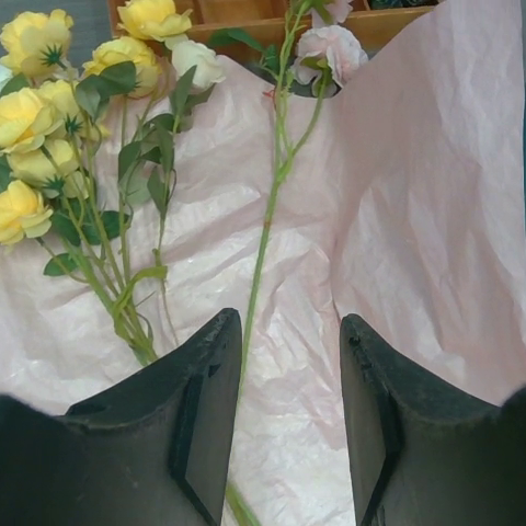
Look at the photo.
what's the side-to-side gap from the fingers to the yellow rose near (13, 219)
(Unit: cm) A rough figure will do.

21 cm left, approximately.

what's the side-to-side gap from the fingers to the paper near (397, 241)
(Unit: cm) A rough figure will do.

8 cm right, approximately.

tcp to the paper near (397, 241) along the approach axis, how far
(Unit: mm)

I'd say 154 mm.

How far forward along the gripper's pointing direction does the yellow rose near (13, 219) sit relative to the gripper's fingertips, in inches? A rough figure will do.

About 7 in along the axis.

